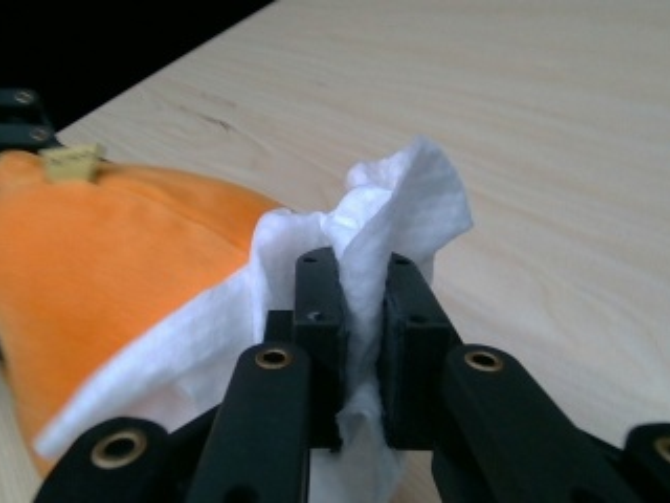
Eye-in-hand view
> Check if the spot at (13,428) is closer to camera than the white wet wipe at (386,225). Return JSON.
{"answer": false}
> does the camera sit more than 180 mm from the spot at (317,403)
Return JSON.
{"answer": false}
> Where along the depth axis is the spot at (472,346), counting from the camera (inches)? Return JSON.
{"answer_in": 2.8}
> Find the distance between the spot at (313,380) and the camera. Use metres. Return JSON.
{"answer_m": 0.069}
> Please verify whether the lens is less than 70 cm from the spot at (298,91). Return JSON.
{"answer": true}
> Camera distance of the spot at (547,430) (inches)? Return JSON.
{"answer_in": 2.2}
